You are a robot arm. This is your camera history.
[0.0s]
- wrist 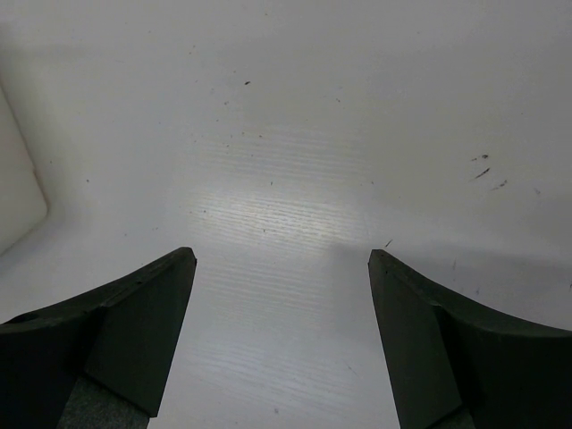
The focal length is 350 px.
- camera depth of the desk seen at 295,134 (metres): 0.285
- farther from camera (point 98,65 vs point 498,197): point 98,65
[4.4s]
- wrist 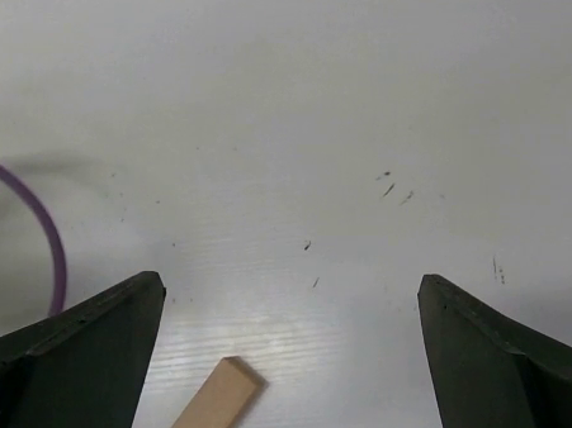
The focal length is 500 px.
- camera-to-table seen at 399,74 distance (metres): 0.357
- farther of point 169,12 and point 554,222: point 169,12
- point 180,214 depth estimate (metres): 0.371
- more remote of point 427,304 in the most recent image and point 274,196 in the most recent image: point 274,196 in the most recent image
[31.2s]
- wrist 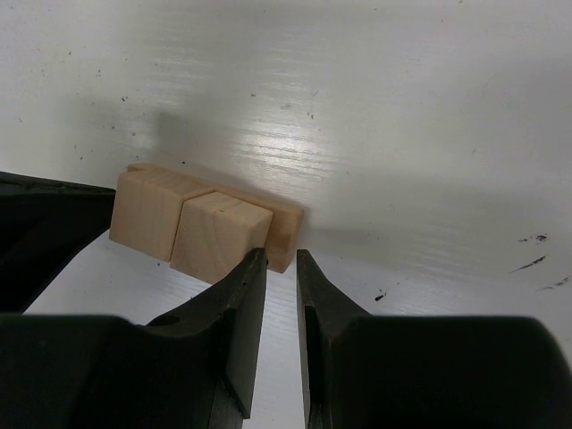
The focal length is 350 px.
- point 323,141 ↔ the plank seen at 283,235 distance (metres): 0.047
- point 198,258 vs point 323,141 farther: point 323,141
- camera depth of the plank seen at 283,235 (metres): 0.162
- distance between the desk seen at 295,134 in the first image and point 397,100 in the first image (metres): 0.083
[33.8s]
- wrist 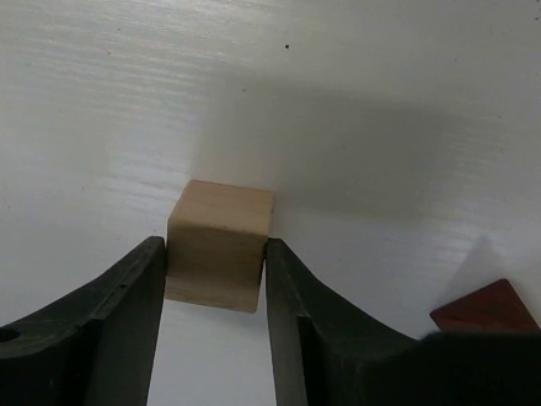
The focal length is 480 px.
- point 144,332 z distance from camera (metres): 0.114
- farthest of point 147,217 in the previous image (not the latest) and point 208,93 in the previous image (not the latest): point 208,93 in the previous image (not the latest)
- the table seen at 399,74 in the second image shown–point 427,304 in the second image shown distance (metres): 0.256
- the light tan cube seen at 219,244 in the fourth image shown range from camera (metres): 0.143
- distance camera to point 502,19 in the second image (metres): 0.348
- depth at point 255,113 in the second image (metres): 0.377
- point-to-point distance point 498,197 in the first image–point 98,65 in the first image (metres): 0.386
